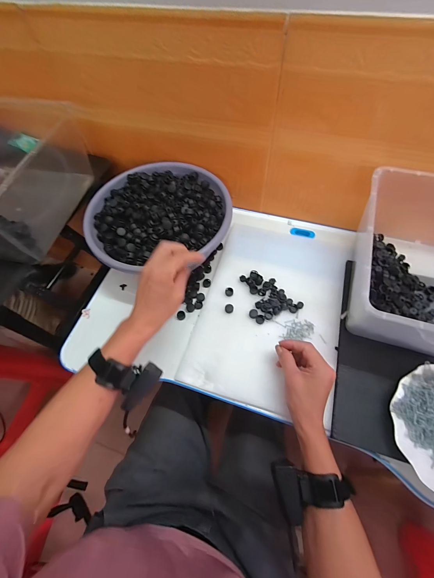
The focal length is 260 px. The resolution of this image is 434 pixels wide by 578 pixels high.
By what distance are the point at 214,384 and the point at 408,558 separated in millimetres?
917

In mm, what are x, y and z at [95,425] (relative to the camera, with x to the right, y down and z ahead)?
(-163, 184, 346)

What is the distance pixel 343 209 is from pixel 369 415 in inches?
16.06

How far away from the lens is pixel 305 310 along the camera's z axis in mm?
506

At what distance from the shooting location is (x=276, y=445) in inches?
19.45

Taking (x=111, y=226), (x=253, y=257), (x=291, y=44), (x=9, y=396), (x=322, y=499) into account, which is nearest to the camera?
(x=322, y=499)

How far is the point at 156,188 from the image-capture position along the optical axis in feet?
1.773

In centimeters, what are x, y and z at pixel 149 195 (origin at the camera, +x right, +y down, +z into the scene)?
(-14.0, -19.4, 53.7)

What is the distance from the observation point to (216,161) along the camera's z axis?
62.7cm

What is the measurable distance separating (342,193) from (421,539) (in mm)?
994

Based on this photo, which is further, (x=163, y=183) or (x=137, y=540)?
(x=163, y=183)

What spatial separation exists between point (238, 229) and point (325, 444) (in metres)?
0.453

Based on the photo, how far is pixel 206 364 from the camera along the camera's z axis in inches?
18.66

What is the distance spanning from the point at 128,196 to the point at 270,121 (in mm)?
311

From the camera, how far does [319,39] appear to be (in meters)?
0.358

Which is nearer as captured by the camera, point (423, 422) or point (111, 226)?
point (423, 422)

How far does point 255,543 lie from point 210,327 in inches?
13.62

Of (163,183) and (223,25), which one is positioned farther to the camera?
(163,183)

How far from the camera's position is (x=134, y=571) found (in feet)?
0.939

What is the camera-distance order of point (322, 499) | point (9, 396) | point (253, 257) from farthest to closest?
point (9, 396), point (253, 257), point (322, 499)

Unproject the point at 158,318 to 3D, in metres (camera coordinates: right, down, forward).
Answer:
(-0.085, 0.042, 0.377)

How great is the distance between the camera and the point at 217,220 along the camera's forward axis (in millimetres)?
517

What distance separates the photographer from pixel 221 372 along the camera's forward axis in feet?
1.530
